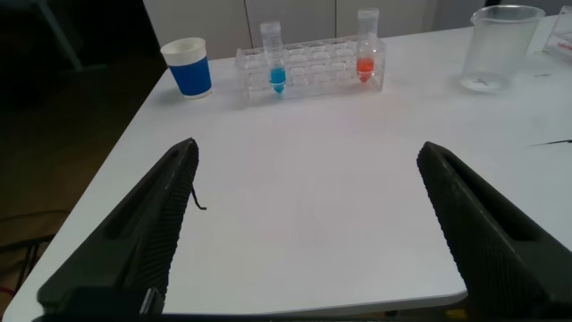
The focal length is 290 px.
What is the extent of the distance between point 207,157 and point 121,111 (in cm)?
219.5

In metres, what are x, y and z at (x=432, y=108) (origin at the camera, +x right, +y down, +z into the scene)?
(0.225, -0.076, 0.426)

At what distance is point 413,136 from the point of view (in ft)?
1.255

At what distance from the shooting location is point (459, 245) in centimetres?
8.6

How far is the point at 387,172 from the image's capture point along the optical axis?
33.9cm

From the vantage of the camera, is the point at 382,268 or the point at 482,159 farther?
the point at 482,159

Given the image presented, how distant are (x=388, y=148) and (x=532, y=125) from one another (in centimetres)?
19.1

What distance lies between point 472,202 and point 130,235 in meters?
0.095

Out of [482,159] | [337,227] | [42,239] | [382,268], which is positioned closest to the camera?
[382,268]

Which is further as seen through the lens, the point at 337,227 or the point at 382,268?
the point at 337,227

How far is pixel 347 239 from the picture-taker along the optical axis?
28.0 centimetres

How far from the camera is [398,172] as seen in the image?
337mm

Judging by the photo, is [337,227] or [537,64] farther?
[537,64]

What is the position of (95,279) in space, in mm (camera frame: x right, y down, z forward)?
(-41, 26, 63)

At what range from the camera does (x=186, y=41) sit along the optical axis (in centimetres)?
52.6

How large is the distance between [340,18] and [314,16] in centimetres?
12.3

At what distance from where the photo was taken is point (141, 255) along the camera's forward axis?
0.232ft

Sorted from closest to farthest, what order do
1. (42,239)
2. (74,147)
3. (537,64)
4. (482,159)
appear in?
(482,159) < (537,64) < (42,239) < (74,147)

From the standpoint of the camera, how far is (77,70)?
9.952ft

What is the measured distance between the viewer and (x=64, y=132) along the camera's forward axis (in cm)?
210.5

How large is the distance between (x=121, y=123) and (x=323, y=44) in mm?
2030

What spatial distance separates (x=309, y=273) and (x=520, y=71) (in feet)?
1.649

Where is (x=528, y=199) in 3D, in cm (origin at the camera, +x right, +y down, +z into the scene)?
(25.1, 4.0, 28.9)
